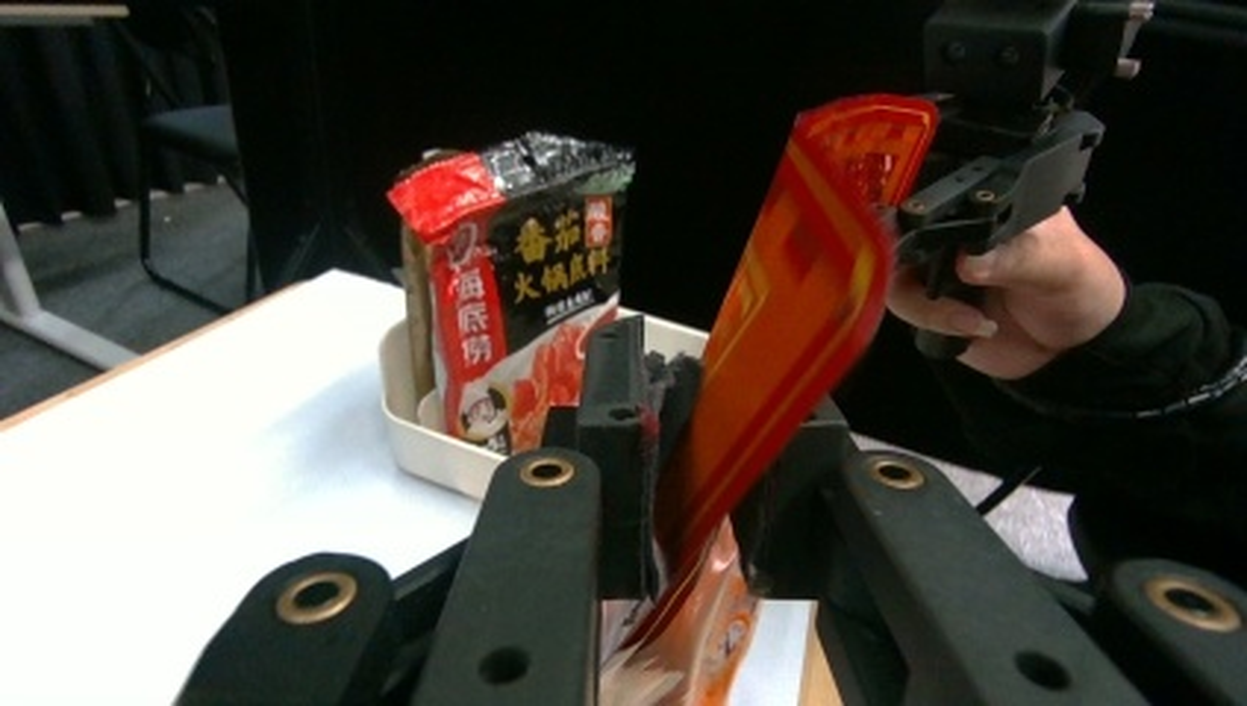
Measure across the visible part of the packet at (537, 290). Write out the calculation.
Actual span ~ 13.2 cm
Edge pixels: (410, 308), (617, 280)
Apparent span = sqrt((617 - 410)**2 + (308 - 280)**2) = 209 px
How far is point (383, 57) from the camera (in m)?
1.127
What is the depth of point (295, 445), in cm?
42.5
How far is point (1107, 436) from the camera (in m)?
0.312
